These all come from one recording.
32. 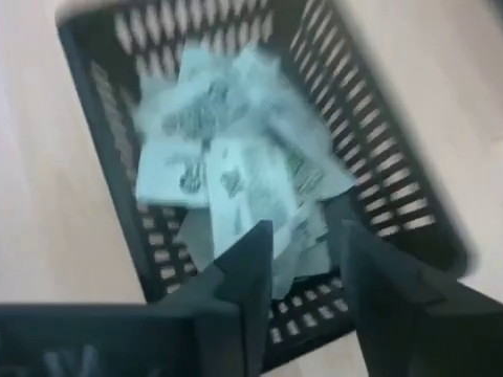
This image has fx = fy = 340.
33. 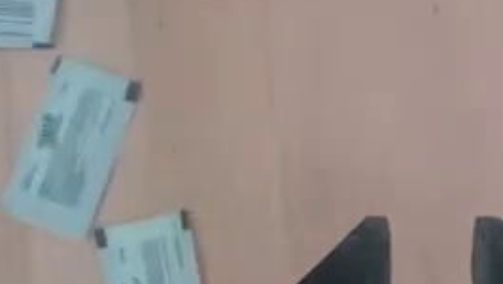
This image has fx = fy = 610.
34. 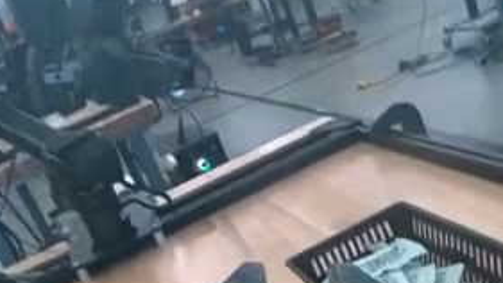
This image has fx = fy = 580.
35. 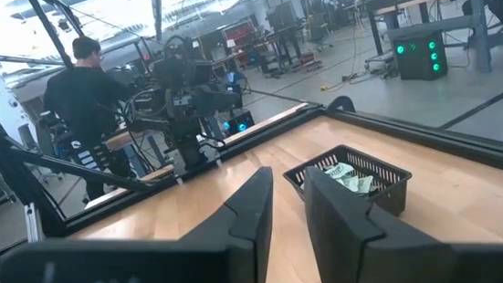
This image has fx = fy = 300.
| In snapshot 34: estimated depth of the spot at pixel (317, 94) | 145.4 inches. |
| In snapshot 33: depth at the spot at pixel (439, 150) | 8.6 inches. |
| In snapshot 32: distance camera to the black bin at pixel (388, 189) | 5.8 inches. |
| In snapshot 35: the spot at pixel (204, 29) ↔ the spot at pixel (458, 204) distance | 169.4 inches. |
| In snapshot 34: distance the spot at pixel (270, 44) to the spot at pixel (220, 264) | 156.6 inches. |
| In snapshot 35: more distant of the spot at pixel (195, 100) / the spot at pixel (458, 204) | The spot at pixel (195, 100). |
